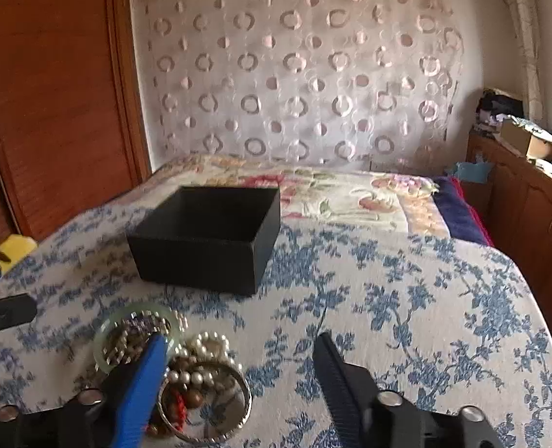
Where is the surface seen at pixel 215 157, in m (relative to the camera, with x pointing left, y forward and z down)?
(0.307, 1.530, -0.355)

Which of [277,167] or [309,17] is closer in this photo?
[277,167]

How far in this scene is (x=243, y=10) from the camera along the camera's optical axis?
1.731m

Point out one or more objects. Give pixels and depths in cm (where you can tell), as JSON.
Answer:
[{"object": "pale green bangle", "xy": [135, 332]}, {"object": "metal bangle", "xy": [212, 403]}, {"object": "yellow plush toy", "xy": [17, 248], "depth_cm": 51.8}, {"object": "open black box", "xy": [208, 237]}, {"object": "wooden wardrobe", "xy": [46, 81], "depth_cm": 75.9}]

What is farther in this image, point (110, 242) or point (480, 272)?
point (110, 242)

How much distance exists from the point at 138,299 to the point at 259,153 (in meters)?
2.064

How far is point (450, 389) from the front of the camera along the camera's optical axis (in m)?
0.172

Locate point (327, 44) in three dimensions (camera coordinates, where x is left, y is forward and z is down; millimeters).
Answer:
(-381, 1773, -1237)

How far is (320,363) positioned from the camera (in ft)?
0.330

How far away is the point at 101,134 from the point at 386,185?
1288 mm

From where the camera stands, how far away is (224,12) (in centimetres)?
174.9

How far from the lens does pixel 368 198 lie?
118.8cm

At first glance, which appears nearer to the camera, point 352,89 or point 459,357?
point 459,357

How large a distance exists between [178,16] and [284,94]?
1.025 metres

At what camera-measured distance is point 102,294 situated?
0.271 metres

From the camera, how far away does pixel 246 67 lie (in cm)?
194.0

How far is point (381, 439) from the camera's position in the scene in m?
0.056

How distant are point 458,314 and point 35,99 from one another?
123.5 cm
